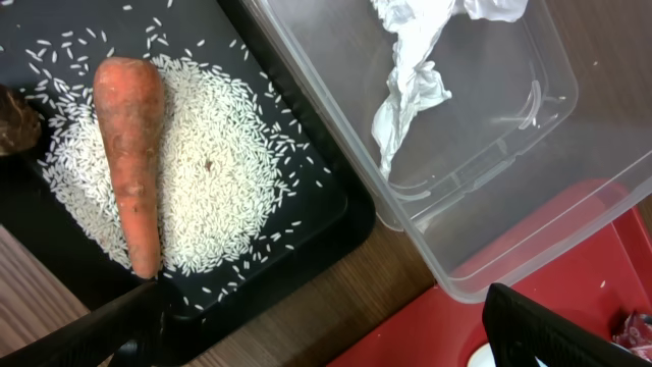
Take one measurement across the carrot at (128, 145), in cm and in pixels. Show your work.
Physical size ≈ 12.2 cm
Endpoints: (128, 58), (128, 251)
Apparent size = 251 − 58 = 193 px
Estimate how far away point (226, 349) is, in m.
0.27
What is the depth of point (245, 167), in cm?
23.8
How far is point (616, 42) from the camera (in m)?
0.27
